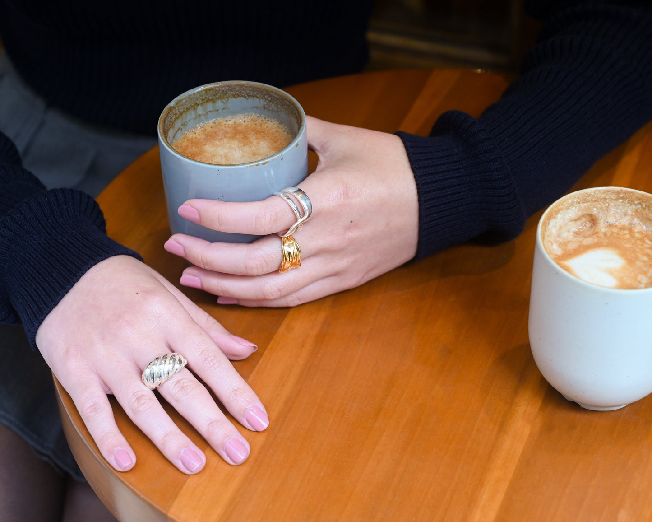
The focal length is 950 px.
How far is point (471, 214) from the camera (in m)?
0.562
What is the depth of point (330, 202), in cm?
53.2
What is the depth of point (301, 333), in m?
0.529
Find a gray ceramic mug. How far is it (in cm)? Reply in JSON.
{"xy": [228, 176], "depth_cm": 49.6}
